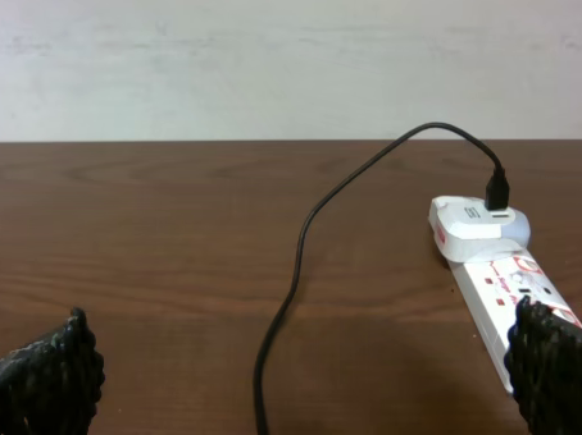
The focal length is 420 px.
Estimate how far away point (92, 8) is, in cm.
53.3
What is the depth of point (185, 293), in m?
0.345
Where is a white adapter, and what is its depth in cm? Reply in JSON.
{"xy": [482, 237], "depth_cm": 31.8}
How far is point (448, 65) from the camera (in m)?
0.553
